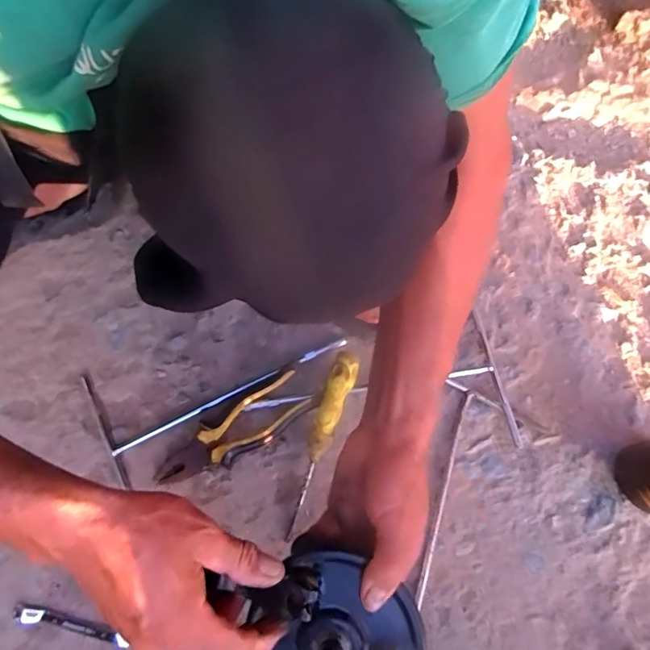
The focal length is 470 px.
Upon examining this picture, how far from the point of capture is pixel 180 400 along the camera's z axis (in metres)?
0.552

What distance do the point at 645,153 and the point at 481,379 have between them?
40.8 centimetres

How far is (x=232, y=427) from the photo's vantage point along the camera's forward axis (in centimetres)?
52.8

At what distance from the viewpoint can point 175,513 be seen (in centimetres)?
29.5

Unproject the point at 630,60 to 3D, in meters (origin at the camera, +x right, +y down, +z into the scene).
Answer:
(0.454, -0.394, 0.706)

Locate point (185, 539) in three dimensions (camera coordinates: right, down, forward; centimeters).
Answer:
(-8.5, 13.1, 28.9)

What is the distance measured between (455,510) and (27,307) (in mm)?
548

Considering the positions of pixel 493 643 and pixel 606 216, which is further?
pixel 606 216

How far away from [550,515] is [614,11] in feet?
2.545

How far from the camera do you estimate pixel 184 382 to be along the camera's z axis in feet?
1.833

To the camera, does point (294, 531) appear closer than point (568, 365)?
Yes

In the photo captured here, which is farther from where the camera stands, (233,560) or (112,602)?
(233,560)

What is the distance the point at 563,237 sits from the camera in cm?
60.3

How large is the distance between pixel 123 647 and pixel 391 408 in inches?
14.20

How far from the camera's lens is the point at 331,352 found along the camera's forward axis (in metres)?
0.566

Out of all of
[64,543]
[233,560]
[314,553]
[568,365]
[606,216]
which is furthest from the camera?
[606,216]

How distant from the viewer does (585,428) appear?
1.743 ft

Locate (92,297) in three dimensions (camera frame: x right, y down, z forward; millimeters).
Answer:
(-284, -33, 578)

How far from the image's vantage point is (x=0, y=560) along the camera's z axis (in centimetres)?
48.8

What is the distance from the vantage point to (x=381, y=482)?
1.158 feet

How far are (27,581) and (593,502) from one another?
598mm

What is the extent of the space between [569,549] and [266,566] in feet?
1.167

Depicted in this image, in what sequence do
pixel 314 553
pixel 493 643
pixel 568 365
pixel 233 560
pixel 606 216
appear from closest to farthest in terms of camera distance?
1. pixel 233 560
2. pixel 314 553
3. pixel 493 643
4. pixel 568 365
5. pixel 606 216
